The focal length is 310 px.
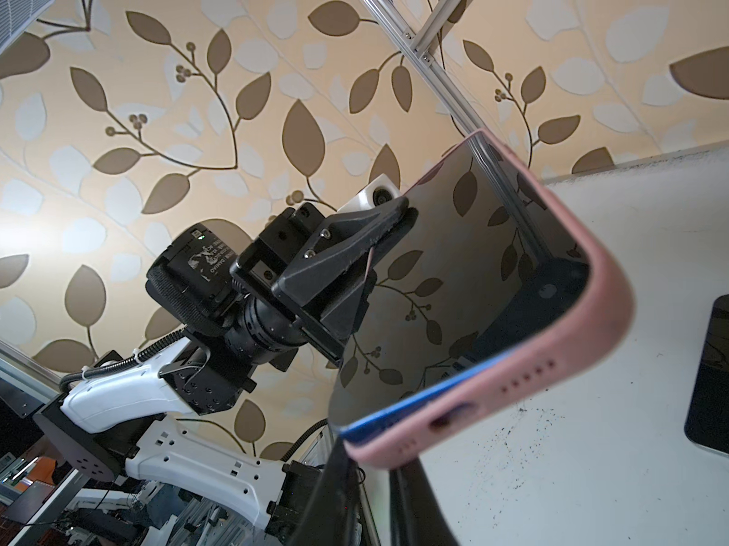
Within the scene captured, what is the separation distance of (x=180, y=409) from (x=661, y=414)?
18.06 inches

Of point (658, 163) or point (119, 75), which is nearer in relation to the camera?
point (658, 163)

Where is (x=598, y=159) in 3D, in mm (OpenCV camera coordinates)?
(477, -217, 605)

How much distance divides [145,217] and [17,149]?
22.9 centimetres

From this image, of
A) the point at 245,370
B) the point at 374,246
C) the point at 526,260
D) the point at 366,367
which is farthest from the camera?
the point at 245,370

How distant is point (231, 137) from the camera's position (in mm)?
667

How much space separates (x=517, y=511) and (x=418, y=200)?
35.4 centimetres

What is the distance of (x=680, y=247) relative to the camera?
369mm

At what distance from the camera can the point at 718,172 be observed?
1.279 feet

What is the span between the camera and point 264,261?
0.645 feet

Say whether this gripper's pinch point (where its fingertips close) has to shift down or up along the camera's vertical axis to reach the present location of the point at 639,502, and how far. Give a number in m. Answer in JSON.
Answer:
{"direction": "down", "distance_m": 0.137}

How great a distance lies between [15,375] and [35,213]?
0.292m

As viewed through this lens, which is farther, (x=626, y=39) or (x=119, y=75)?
(x=119, y=75)

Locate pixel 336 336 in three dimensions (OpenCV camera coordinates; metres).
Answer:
(-0.017, 0.036, 0.188)

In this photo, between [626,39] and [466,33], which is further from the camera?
[466,33]

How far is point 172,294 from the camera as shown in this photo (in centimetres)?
23.7

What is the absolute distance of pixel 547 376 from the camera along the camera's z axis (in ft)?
0.169

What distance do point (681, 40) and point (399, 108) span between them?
0.498m

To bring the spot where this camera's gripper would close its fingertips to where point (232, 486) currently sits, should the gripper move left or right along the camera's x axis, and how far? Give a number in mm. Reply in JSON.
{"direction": "left", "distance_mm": 172}

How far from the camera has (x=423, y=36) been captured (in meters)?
0.657

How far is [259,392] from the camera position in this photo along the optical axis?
0.744 meters

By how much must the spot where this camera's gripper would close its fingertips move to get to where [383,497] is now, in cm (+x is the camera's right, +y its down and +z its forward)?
(3.0, 28.6, 39.7)

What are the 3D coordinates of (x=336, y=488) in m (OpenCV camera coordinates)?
(-0.006, 0.045, 0.069)

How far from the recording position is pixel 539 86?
0.580 metres

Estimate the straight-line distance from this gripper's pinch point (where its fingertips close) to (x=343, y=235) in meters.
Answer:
0.125

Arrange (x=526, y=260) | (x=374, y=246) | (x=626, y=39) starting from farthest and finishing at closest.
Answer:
(x=626, y=39) > (x=374, y=246) > (x=526, y=260)

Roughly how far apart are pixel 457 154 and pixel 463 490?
40.5 centimetres
